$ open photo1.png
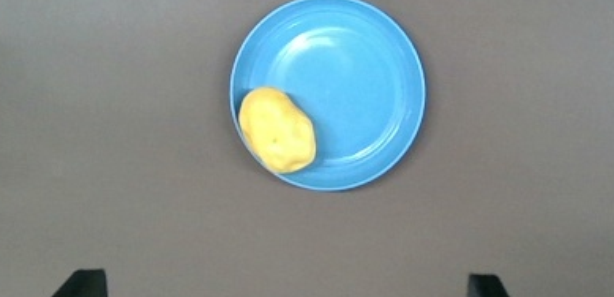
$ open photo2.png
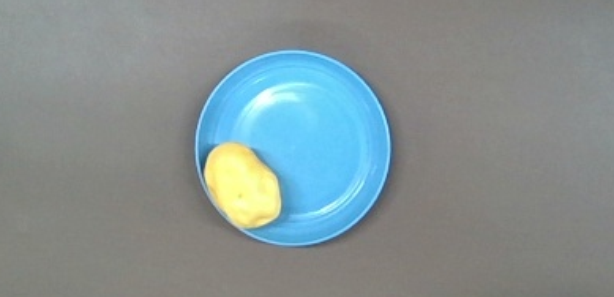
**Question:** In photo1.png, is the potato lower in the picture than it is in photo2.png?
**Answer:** no

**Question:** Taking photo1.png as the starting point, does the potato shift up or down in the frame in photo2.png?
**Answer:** down

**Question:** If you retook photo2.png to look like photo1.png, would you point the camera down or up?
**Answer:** down

